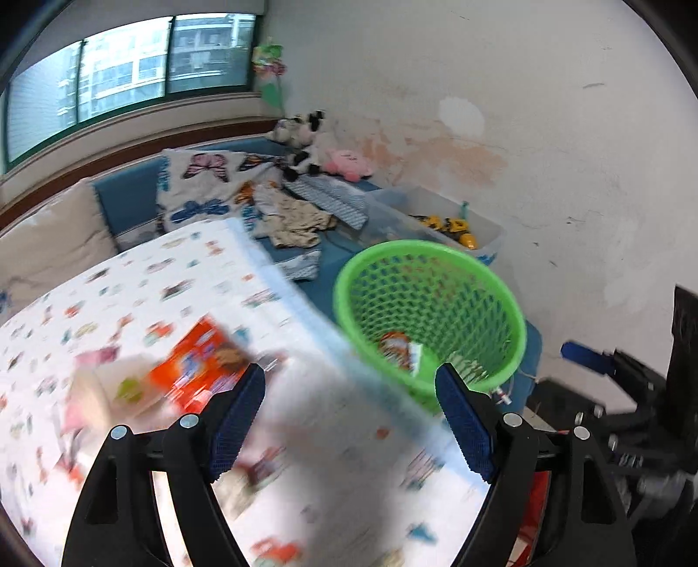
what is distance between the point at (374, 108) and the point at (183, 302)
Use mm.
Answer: 1121 mm
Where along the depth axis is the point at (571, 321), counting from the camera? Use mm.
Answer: 707 mm
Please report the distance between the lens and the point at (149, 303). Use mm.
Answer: 315 mm
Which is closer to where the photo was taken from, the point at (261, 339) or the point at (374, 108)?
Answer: the point at (261, 339)
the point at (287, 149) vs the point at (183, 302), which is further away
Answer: the point at (287, 149)
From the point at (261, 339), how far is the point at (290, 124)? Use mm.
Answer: 1269 mm
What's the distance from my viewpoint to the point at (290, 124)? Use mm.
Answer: 1147 mm
